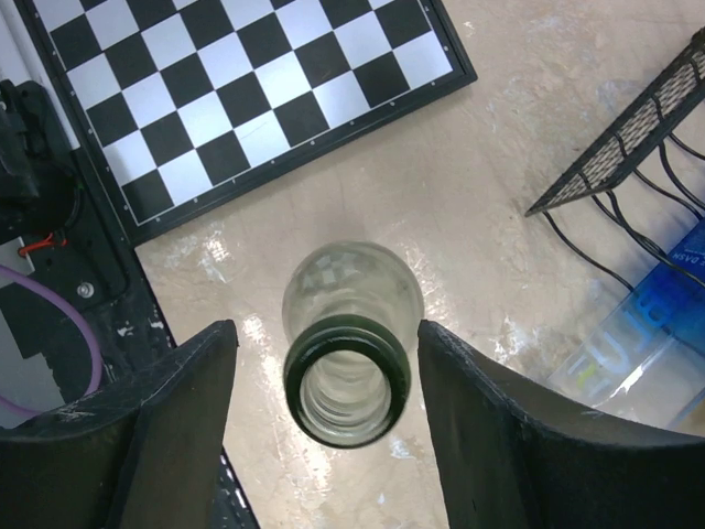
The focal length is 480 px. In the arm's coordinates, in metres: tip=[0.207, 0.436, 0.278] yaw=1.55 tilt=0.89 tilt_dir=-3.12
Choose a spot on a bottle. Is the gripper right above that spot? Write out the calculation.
Bottle: at (338, 327)
Where the gripper would land: (323, 355)
Offset right in the image ≈ 0.006 m
Offset up in the image ≈ 0.010 m
Image right, in the arm's axes = (cos(yaw), sin(yaw)) = (cos(1.55), sin(1.55)) = (0.021, 1.000)
Image up, in the arm's axes = (-sin(yaw), cos(yaw)) = (-1.000, 0.021)
Move = offset right * image right + offset up * image up = 0.006 * (0.021, 1.000) + 0.010 * (-1.000, 0.021) = (-0.010, 0.006) m
Target = tip + move = (0.207, 0.436) + (-0.010, 0.006) = (0.197, 0.442) m
Distance to move = sqrt((-0.010)^2 + 0.006^2) = 0.012 m
Lined up (within 0.02 m)? 0.012 < 0.02, so yes
